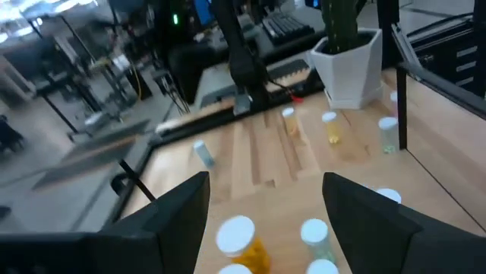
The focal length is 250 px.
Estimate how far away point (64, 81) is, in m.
3.576
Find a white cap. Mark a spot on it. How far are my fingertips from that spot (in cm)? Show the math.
Where the fingertips would meet: pixel (268, 182), depth ≈ 11.0 cm
White cap: pixel (235, 235), depth ≈ 26.4 cm
Ahead = object depth - fingertip depth = 26.4 - 11.0 = 15.4 cm
Right of the fingertips ≈ -2.0 cm
Down from the fingertips ≈ 8.4 cm
Straight-line distance = sqrt(ahead^2 + right^2 + down^2) = sqrt(15.4^2 + (-2.0)^2 + 8.4^2) = 17.7 cm
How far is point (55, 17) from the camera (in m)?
3.765
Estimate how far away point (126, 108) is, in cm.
415.6
